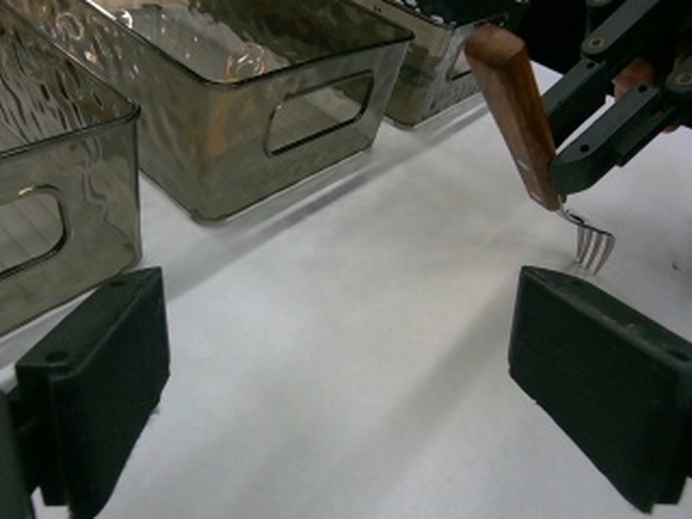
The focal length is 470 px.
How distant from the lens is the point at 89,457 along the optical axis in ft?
0.211

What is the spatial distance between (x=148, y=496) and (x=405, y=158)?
257 millimetres

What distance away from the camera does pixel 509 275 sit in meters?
0.269

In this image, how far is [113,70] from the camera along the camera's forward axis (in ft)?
0.710

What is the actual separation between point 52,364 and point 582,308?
0.245 ft

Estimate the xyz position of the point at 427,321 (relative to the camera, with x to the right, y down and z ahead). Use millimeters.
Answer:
(38, 29, 228)

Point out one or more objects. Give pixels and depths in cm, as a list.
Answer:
- fork (524, 120): 15.6 cm

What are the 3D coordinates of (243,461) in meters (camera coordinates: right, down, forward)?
(-0.035, 0.070, 0.159)

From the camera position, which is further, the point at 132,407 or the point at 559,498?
the point at 559,498

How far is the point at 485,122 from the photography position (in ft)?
1.325

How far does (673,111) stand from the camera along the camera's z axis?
170 millimetres

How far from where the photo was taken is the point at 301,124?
1.049 feet

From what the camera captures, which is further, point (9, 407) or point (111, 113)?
point (111, 113)

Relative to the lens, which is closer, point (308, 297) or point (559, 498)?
point (559, 498)

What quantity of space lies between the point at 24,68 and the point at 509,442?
265 millimetres

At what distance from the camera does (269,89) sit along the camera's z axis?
0.202 metres

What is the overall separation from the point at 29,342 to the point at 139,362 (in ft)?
0.385

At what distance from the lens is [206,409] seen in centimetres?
16.8
